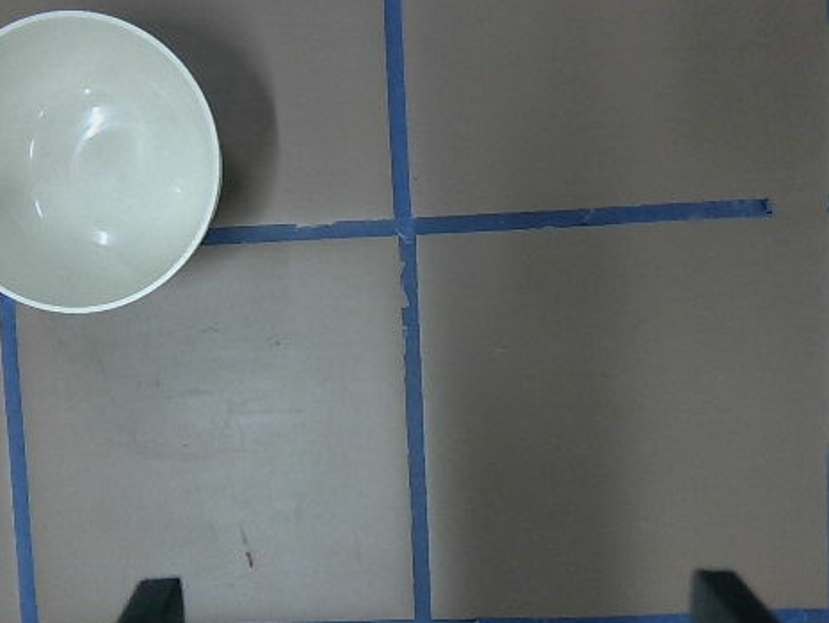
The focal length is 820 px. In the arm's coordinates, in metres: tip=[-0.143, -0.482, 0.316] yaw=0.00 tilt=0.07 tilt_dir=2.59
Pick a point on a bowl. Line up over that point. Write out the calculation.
Bowl: pixel (75, 159)
Going straight down, the gripper lands at: (422, 354)
Offset right in the picture ≈ -0.199 m
Offset up in the picture ≈ 0.116 m
Picture right, in the arm's axes = (cos(yaw), sin(yaw)) = (cos(0.00), sin(0.00)) = (1.000, 0.000)
Picture up, in the arm's axes = (-sin(yaw), cos(yaw)) = (0.000, 1.000)
Move = offset right × picture right + offset up × picture up = -0.199 × (1.000, 0.000) + 0.116 × (0.000, 1.000) = (-0.199, 0.116) m
Target = tip + move = (-0.143, -0.482) + (-0.199, 0.116) = (-0.342, -0.366) m
Length of the move = √((-0.199)² + 0.116²) = 0.230 m
Lined up before the move (within 0.02 m)? 0.230 ≥ 0.02, so no
